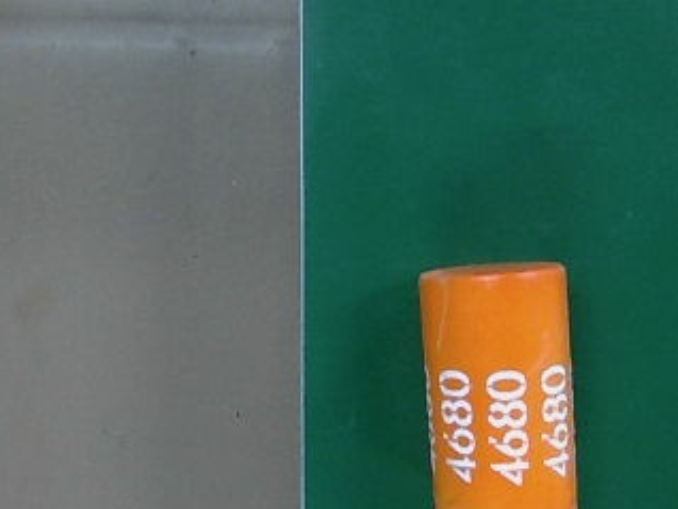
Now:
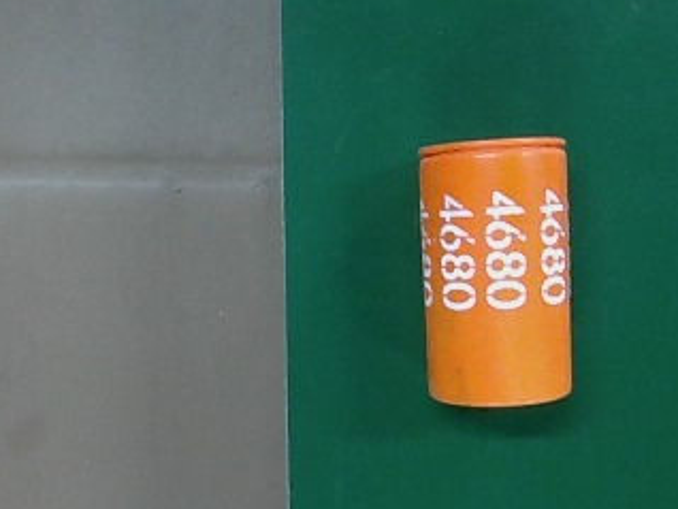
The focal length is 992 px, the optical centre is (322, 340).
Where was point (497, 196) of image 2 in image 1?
moved
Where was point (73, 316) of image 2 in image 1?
[83, 182]
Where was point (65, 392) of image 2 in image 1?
[74, 262]
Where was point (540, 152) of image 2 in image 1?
moved
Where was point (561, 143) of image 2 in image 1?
moved
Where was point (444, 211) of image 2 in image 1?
moved
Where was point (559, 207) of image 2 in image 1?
moved
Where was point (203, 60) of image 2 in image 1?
out of view
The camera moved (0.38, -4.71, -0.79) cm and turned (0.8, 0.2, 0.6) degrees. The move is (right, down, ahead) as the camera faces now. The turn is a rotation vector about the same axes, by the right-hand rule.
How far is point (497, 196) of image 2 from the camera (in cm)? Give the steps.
Same point in image 1: it moved, so can't triangulate
Depth by eye ≈ 30.7 cm
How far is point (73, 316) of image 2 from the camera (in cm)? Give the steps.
Same point in image 1: (83, 182)
Lens distortion: small
With the camera's turn undone = (83, 182) rotated by (-0.8, -0.2, -0.6) degrees = (78, 199)
Disparity in y = 199 - 316 = -117 px
Pixels from centre = 199 - 340 = -141 px
Depth = (focal length * move down - pixels from centre * move ahead) / disparity = (992 * (-4.71) - (-141) * (-0.79)) / (-117) = (-4672.32 - 111.39) / (-117) = -4783.71 / (-117) = 40.9 cm
